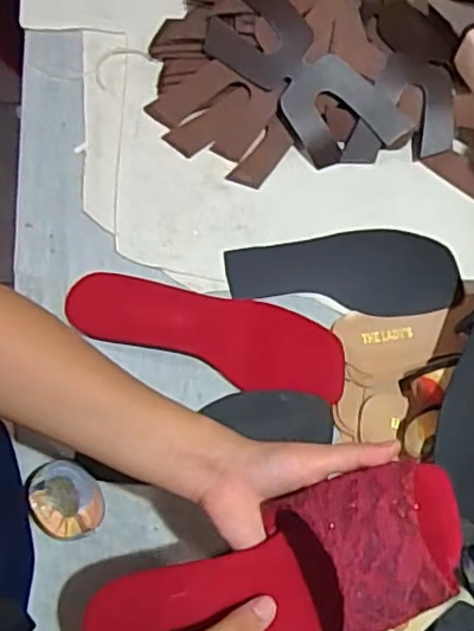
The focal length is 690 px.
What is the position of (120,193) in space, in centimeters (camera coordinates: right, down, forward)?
(-10.6, -11.0, 63.8)

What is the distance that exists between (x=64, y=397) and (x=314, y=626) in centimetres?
20.0

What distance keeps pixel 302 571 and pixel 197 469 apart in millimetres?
88

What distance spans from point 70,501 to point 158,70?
40.5cm

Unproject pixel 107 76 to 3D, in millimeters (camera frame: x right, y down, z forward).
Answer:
(-122, -224, 668)

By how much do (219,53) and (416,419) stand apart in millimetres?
376

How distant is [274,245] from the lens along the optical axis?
0.625 metres

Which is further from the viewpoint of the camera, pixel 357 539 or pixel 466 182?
pixel 466 182

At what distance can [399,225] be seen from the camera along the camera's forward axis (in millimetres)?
639

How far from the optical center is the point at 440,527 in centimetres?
37.0

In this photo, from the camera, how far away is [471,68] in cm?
66.2

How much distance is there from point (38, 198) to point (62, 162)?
0.041 meters

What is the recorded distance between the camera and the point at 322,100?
0.639 meters

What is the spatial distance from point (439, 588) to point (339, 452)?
9.4cm

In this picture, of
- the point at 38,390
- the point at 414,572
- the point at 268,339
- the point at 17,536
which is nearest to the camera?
the point at 414,572

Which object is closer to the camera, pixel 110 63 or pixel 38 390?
pixel 38 390

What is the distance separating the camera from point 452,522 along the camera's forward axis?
377 mm

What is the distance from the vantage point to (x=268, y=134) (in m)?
0.649

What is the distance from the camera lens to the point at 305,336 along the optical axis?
0.589 meters

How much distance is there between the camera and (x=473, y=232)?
64.2 cm

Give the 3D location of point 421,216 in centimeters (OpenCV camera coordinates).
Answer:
(17.2, -9.2, 64.1)

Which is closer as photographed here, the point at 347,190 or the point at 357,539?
the point at 357,539

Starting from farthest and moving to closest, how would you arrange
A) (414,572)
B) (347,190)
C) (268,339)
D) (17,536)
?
(347,190), (268,339), (17,536), (414,572)
